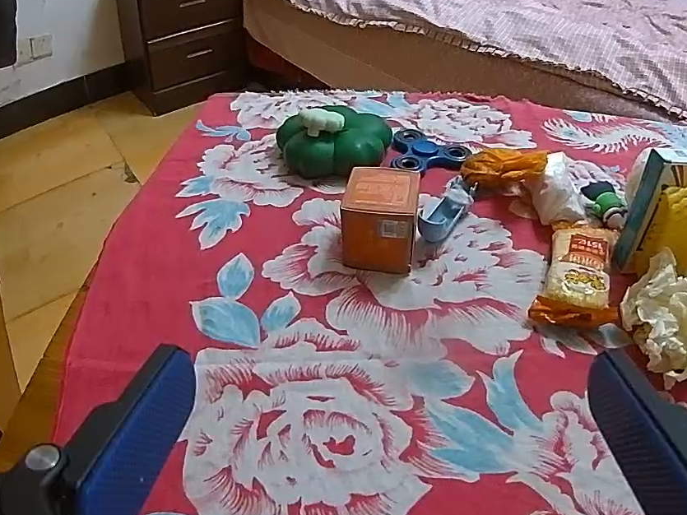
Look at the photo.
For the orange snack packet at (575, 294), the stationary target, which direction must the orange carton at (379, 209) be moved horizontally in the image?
right
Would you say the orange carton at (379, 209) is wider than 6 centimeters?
No.
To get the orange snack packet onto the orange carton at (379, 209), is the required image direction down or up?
up
